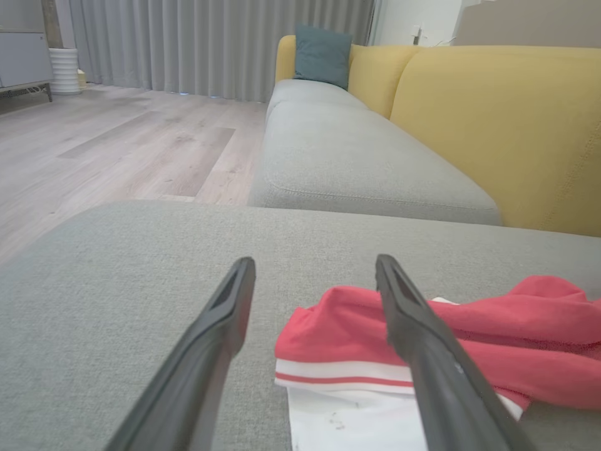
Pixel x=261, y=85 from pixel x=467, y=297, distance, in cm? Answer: Approximately 364.6 cm.
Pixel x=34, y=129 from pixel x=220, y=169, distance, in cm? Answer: Approximately 120.4 cm.
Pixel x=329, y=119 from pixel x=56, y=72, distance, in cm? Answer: Approximately 274.3 cm.
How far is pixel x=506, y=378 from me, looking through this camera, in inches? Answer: Approximately 7.0 in.
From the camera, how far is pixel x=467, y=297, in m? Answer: Approximately 0.287 m.
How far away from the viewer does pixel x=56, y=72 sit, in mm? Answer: Approximately 2567 mm.
